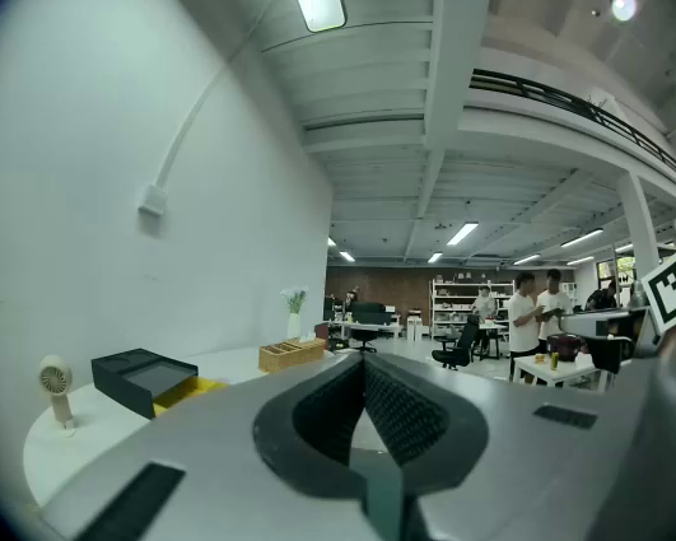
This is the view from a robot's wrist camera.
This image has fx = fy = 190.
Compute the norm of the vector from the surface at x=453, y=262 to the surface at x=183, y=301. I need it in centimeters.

598

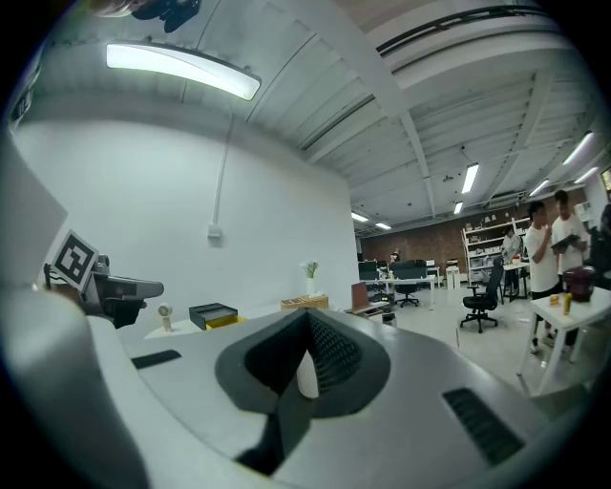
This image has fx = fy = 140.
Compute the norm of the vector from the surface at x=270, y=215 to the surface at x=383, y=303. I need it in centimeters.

208

